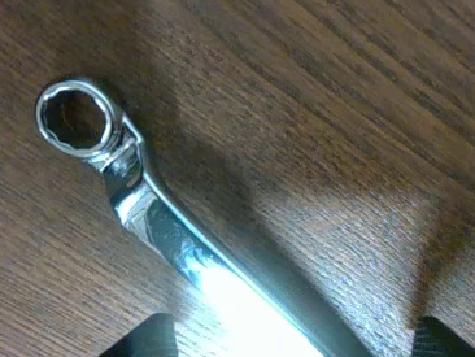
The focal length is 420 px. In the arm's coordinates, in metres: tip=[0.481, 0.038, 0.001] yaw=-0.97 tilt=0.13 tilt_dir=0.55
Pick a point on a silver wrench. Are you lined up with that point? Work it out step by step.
Silver wrench: at (327, 353)
Going straight down, the gripper lands at: (292, 337)
Error right in the picture ≈ 0.008 m
Error up in the picture ≈ -0.004 m
Picture right, in the arm's axes = (cos(yaw), sin(yaw)) = (cos(-0.97), sin(-0.97)) = (0.565, -0.825)
Picture up, in the arm's axes = (-sin(yaw), cos(yaw)) = (0.825, 0.565)
Move = error right × picture right + error up × picture up = 0.008 × (0.565, -0.825) + (-0.004) × (0.825, 0.565) = (0.001, -0.009) m
Target = tip + move = (0.481, 0.038) + (0.001, -0.009) = (0.482, 0.029) m
Distance to move = √(0.001² + (-0.009)²) = 0.009 m
Lined up (within 0.02 m)? 0.009 < 0.02, so yes
